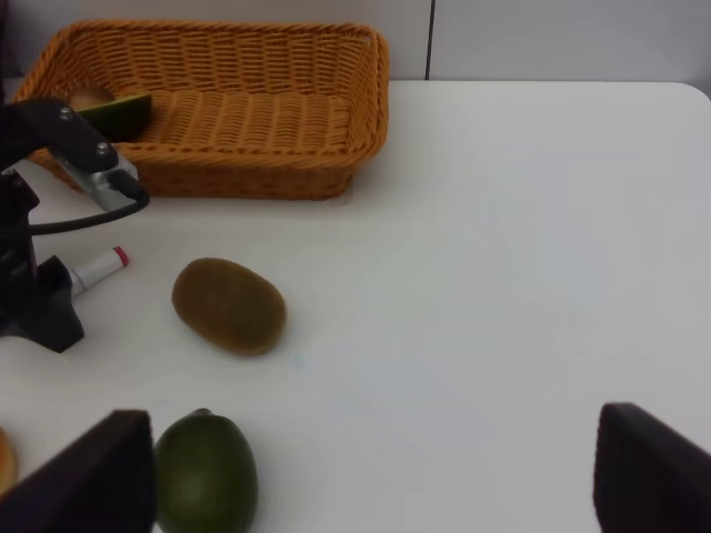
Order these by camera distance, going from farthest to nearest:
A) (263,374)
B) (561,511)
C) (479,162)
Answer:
(479,162) → (263,374) → (561,511)

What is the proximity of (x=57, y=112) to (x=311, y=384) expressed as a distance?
0.217 meters

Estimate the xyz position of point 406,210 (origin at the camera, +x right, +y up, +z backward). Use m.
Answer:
(0.039, 0.046, -0.546)

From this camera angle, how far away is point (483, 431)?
415mm

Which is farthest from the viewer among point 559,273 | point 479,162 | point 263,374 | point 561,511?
point 479,162

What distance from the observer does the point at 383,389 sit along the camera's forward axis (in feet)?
1.425

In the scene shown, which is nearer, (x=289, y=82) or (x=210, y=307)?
(x=210, y=307)

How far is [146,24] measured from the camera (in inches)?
23.75

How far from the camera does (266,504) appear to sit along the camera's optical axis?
38.4 cm

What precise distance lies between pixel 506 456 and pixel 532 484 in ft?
0.069

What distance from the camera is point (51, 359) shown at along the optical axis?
445 millimetres

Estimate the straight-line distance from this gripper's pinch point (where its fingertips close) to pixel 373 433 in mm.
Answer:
302

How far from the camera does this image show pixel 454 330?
1.532ft

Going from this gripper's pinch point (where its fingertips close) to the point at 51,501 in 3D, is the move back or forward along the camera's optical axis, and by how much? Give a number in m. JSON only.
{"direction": "back", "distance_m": 0.033}

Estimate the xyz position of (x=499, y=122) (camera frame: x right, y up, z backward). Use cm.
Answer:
(13.0, 13.4, -62.6)

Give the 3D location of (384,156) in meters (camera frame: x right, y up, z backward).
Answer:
(0.024, 0.098, -0.591)

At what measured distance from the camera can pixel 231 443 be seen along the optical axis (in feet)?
1.139

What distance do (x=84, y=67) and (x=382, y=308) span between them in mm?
366

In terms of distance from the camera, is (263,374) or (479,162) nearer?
(263,374)

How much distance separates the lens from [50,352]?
1.471 ft

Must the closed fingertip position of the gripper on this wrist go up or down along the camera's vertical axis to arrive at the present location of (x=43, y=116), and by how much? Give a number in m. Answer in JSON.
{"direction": "up", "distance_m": 0.109}

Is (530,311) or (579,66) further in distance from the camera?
(579,66)

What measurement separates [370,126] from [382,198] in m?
0.066

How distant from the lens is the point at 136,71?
0.637 m

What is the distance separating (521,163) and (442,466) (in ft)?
0.963

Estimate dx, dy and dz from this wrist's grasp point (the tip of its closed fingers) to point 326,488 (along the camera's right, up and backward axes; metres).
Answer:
(-0.021, -0.097, -0.270)

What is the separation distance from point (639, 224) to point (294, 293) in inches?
10.94
